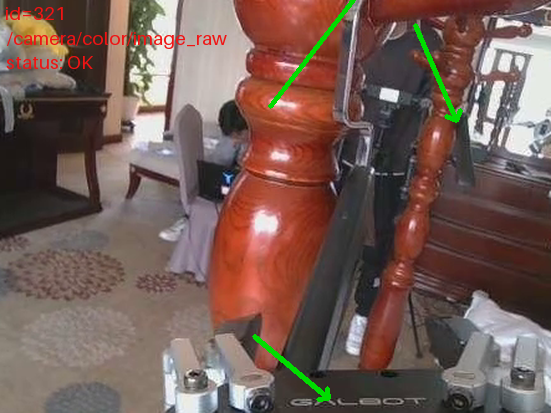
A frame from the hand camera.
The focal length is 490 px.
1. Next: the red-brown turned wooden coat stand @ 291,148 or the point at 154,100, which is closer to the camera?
red-brown turned wooden coat stand @ 291,148
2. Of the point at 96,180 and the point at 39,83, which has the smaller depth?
point at 39,83
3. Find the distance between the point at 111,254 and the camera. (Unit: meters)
2.89
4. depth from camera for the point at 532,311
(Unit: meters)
2.91
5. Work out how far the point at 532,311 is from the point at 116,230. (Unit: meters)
2.66
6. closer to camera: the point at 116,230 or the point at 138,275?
point at 138,275
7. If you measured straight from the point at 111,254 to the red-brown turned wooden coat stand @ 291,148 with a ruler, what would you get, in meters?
2.79
